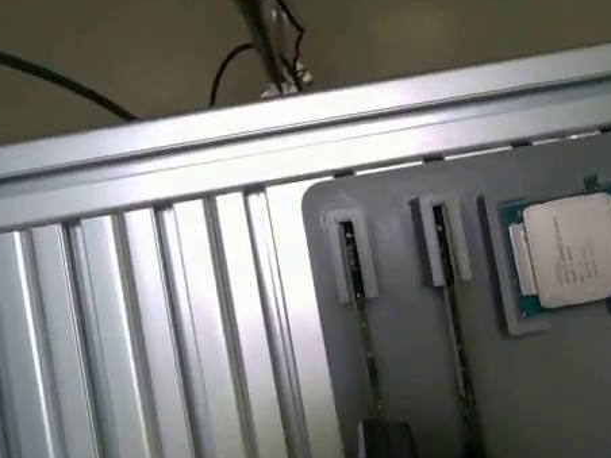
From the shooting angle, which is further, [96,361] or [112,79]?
[112,79]

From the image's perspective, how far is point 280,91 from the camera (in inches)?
26.87

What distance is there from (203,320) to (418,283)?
92mm

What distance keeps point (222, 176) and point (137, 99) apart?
3.089 ft

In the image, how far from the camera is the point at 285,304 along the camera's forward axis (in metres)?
0.226

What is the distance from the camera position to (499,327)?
216mm

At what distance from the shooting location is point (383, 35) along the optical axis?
109.0 centimetres

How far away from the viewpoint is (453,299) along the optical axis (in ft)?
0.674

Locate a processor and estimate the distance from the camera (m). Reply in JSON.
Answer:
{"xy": [576, 253], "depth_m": 0.203}

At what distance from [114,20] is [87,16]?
5.7cm

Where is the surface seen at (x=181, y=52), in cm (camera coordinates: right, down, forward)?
(-24.8, -35.6, 109.5)

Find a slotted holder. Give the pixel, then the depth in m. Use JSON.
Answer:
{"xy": [353, 262], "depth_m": 0.199}

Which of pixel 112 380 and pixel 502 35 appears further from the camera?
pixel 502 35

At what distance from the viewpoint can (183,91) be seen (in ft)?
3.566

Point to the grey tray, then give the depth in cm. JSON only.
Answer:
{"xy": [590, 422], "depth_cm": 21.1}

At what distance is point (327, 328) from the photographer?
0.729 ft

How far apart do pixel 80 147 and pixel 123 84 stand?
3.080ft

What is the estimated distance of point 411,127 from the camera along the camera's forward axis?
0.231 m

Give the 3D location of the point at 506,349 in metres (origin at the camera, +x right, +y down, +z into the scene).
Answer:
(0.084, 0.050, 0.215)
